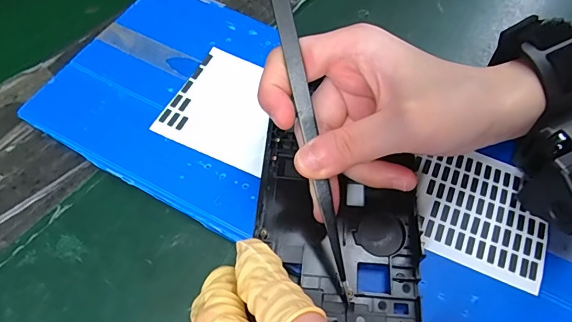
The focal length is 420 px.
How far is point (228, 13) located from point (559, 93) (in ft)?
0.639

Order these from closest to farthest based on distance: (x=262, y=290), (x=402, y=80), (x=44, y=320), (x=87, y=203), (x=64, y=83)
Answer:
1. (x=262, y=290)
2. (x=402, y=80)
3. (x=44, y=320)
4. (x=87, y=203)
5. (x=64, y=83)

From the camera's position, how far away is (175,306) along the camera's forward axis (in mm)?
189

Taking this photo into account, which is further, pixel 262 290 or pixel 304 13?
pixel 304 13

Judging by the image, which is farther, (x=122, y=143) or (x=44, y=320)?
(x=122, y=143)

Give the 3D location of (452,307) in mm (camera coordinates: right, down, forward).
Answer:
(74, 65, 184)

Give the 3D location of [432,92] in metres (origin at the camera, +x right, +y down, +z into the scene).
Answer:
(0.056, -0.026, 0.156)

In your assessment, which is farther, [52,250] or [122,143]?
[122,143]

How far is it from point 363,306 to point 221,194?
0.085 meters

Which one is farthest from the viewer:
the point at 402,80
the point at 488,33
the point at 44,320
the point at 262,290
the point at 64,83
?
the point at 488,33

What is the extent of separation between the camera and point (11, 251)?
0.653ft

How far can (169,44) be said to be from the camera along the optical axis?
0.254 m

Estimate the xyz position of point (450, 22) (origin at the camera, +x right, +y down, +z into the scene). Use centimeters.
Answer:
(11.6, -9.8, 28.5)

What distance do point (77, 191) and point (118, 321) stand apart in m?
0.069

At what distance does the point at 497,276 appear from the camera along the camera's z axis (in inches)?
7.52

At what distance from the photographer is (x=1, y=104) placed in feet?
0.788

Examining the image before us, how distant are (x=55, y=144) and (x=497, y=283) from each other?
230mm

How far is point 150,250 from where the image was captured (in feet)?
0.657

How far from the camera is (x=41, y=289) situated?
0.629 ft

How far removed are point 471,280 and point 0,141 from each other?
0.246 m

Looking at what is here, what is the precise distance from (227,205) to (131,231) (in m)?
0.046

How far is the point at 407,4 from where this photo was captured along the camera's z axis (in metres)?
0.299

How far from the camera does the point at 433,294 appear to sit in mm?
187
